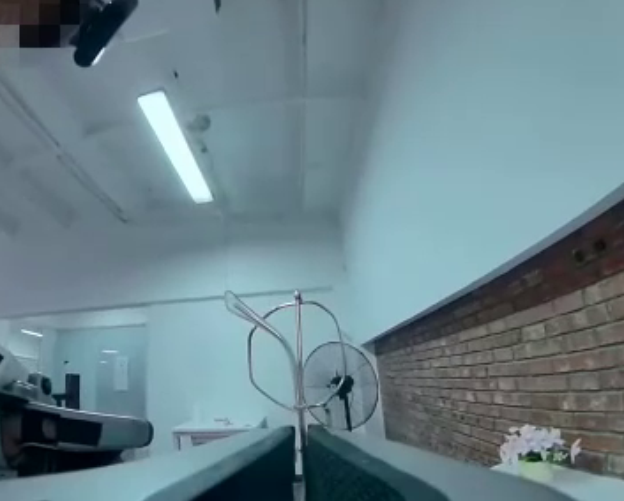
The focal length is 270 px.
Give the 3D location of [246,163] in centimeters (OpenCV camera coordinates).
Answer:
(-63.0, -85.6, 256.1)

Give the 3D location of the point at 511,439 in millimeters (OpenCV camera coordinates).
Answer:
(569, 504, 529)

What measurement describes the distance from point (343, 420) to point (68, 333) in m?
3.460

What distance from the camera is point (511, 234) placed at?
0.705 meters

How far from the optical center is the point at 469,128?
33.81 inches

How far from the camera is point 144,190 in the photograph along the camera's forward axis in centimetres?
276.5

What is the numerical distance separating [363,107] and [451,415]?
7.095 ft

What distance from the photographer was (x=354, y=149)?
2370 mm

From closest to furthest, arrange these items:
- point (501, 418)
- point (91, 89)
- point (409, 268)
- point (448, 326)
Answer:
point (501, 418)
point (448, 326)
point (409, 268)
point (91, 89)

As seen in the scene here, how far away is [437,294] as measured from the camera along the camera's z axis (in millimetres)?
1151

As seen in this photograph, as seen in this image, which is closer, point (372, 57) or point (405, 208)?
point (405, 208)

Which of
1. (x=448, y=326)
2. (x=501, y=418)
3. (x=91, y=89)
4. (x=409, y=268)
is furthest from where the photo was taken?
(x=91, y=89)

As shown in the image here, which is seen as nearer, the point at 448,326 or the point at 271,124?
the point at 448,326

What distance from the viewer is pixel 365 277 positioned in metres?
2.336

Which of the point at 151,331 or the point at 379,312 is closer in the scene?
the point at 379,312

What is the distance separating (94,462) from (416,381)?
1.881m

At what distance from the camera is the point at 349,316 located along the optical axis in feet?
9.410

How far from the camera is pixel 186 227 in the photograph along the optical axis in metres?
3.224

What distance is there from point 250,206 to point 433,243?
244.0 cm

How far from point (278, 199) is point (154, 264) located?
1.707 meters

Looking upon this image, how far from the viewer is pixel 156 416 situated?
224.2 cm

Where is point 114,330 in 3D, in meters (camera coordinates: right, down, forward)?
(-2.359, 0.874, 2.628)

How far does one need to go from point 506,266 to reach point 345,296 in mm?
2262
